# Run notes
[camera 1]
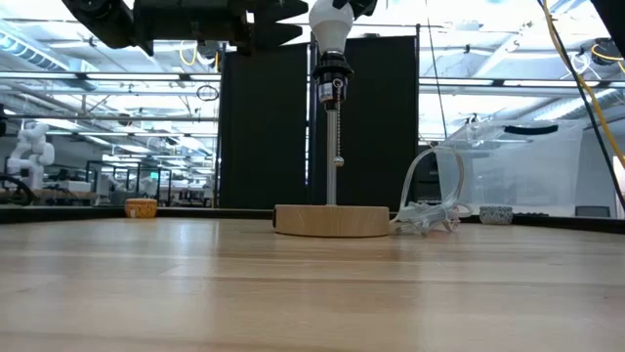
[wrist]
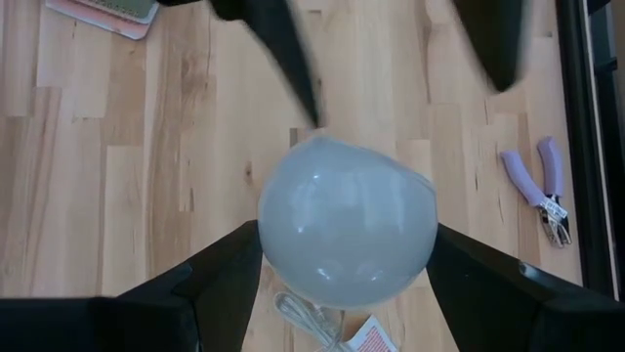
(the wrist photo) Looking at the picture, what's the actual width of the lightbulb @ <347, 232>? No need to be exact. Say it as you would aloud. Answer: five centimetres
